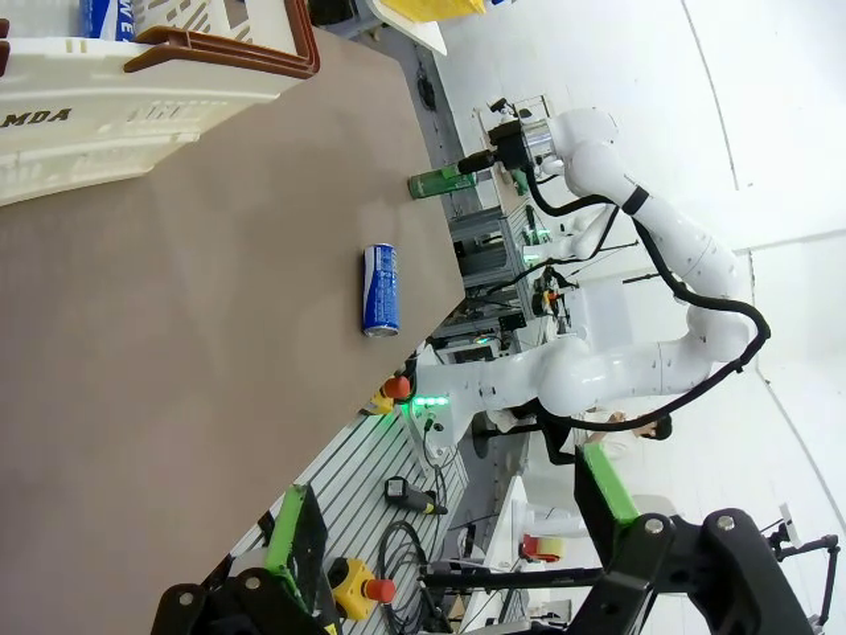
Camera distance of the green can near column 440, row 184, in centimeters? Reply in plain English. The distance between the lens and the green can near column 440, row 184 is 93.2 centimeters.
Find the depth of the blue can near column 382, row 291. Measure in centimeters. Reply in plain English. Along the camera's viewing axis, the blue can near column 382, row 291 is 68.7 centimeters out.
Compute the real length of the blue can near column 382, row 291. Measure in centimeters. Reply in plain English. End to end, the blue can near column 382, row 291 spans about 13.7 centimeters.
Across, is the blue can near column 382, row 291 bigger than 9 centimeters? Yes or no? No
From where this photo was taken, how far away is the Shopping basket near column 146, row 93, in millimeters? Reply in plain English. From the viewpoint of this photo, the Shopping basket near column 146, row 93 is 207 millimeters away.
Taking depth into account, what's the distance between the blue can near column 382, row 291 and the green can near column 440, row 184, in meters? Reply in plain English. The estimated distance from the green can near column 440, row 184 to the blue can near column 382, row 291 is 0.350 meters.
